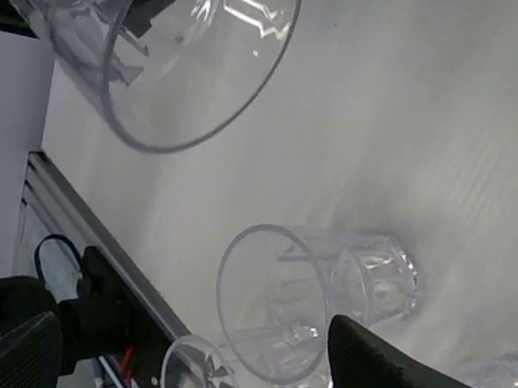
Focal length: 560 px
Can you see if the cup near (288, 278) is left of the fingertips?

no

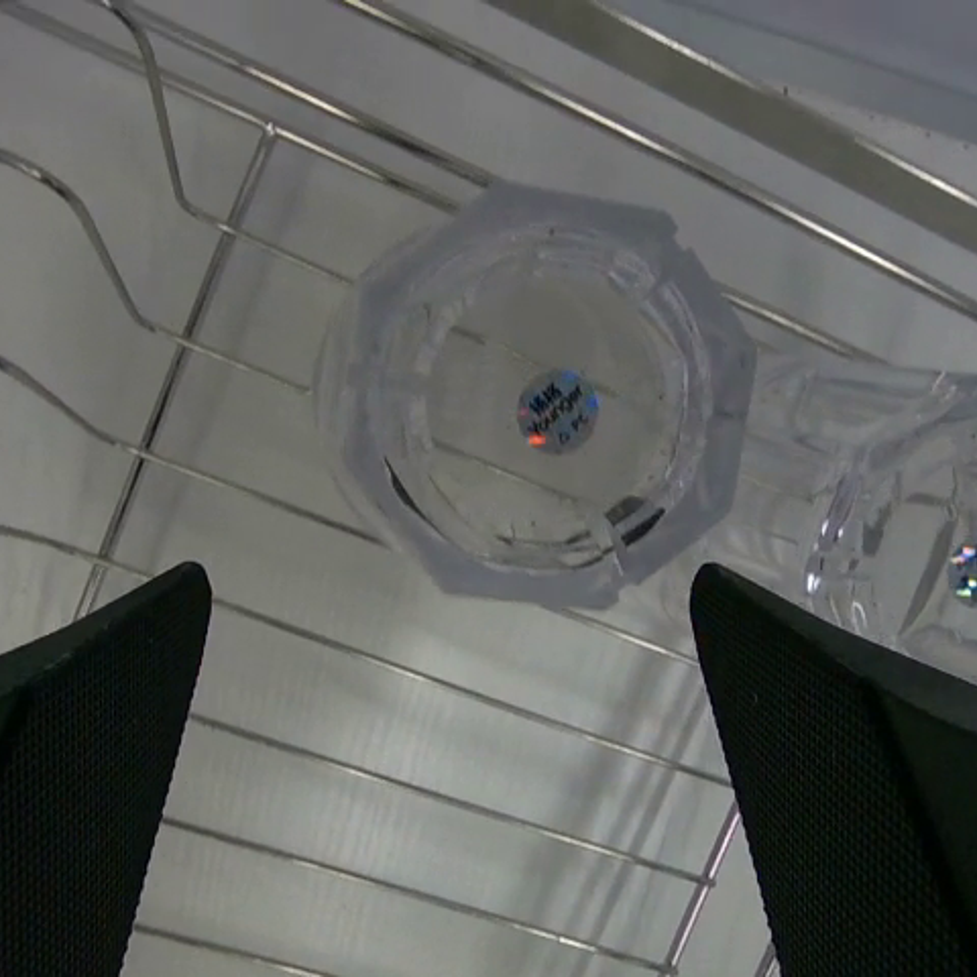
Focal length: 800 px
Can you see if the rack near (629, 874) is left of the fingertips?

no

